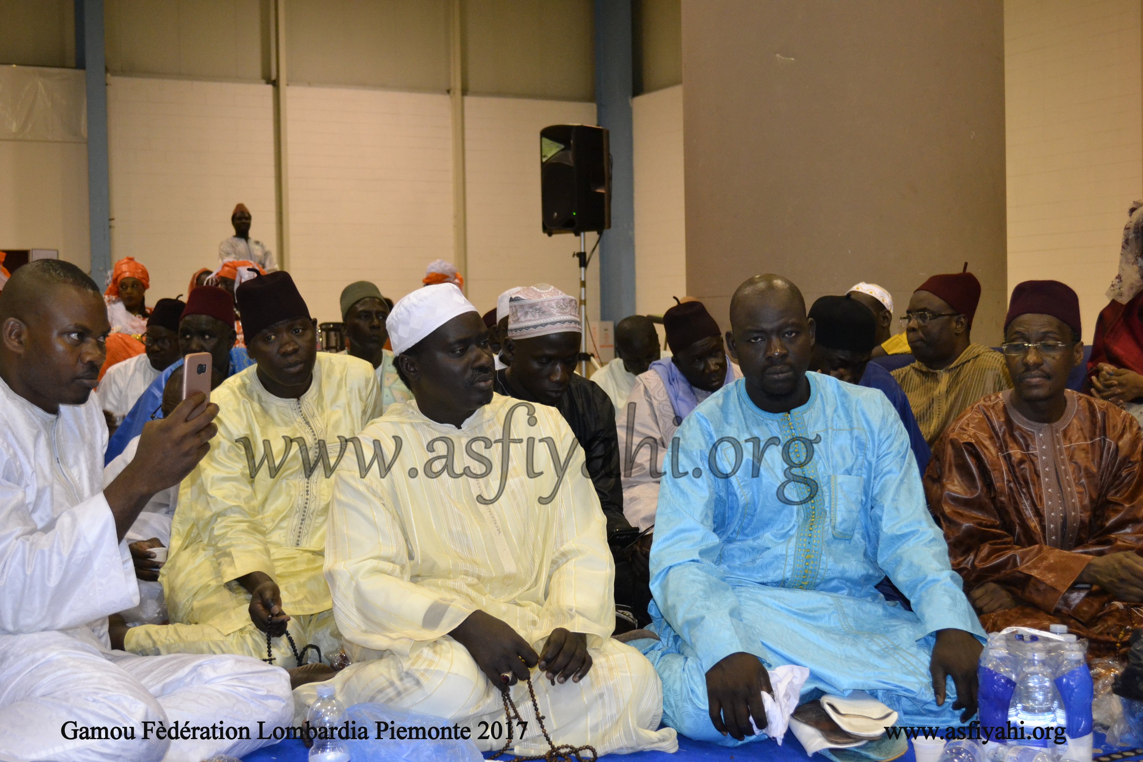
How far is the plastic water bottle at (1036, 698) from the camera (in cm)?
239.6
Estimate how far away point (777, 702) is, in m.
2.623
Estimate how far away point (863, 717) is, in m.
2.633
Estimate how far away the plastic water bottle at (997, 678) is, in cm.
249.6
